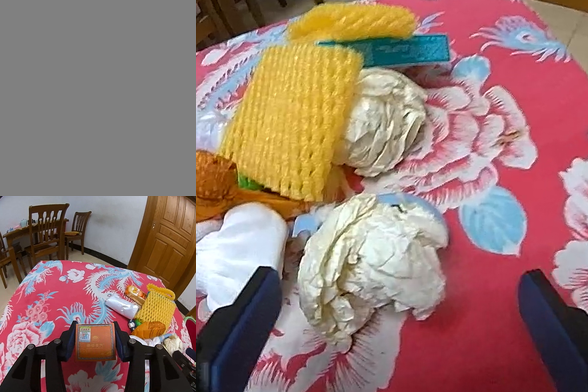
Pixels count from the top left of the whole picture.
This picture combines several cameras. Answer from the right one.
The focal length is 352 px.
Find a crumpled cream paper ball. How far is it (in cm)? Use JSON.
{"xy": [372, 260], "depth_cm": 12.1}
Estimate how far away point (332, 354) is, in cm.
14.2
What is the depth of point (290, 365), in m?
0.141
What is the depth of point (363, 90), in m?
0.176
